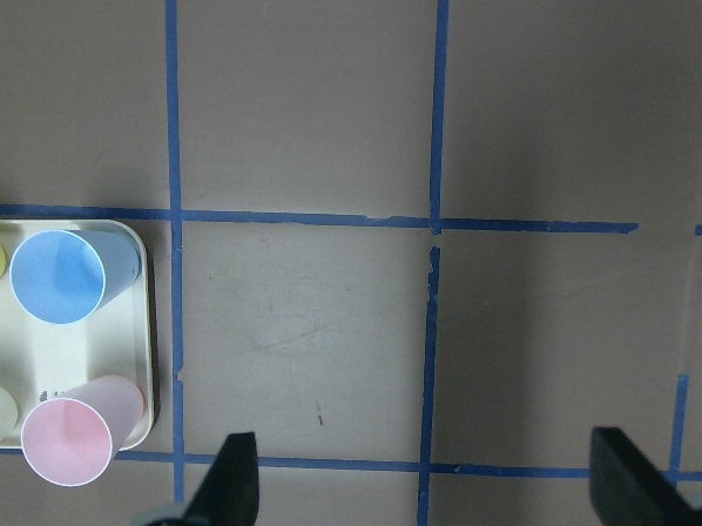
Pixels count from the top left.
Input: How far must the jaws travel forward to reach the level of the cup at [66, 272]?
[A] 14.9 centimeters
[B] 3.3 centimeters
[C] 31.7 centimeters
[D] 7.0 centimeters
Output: C
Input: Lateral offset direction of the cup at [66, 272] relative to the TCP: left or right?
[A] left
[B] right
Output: A
